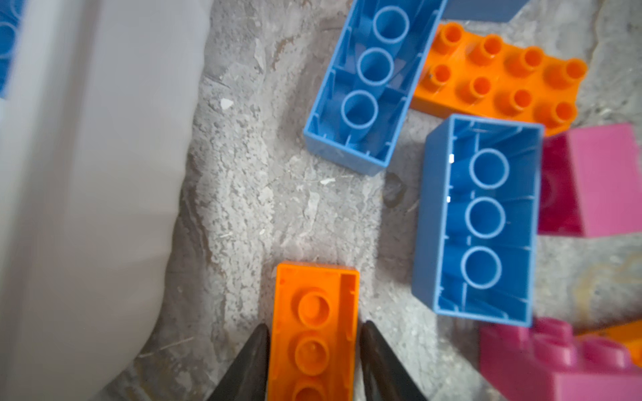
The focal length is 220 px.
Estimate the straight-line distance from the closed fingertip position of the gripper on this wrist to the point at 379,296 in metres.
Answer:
0.033

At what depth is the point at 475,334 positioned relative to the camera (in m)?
0.096

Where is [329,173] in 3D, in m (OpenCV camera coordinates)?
(0.007, -0.014, 0.102)

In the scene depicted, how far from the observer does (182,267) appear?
0.332ft

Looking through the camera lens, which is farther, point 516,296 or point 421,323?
point 421,323

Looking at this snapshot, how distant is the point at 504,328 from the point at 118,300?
135mm

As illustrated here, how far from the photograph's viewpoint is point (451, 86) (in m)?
0.093

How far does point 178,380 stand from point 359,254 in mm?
95

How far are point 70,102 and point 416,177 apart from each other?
4.31 inches

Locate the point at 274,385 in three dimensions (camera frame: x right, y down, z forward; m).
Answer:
(-0.015, 0.064, 0.085)

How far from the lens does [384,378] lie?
65mm

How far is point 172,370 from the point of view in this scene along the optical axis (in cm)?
9.9

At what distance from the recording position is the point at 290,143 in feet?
0.339

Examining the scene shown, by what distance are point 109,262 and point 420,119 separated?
0.123 m

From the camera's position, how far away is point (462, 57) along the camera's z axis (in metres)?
0.094

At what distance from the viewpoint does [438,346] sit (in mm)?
96

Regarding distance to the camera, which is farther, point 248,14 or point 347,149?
point 248,14

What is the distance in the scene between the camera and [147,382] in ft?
0.325

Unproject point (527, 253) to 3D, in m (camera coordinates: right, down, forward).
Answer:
(0.071, 0.014, 0.075)

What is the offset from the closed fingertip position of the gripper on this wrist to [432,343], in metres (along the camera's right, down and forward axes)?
(0.052, 0.004, 0.002)

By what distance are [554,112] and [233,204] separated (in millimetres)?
133

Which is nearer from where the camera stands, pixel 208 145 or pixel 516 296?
pixel 516 296

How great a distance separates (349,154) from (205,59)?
85 millimetres

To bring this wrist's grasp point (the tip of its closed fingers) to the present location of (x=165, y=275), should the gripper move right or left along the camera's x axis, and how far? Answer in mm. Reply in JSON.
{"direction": "left", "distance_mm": 66}
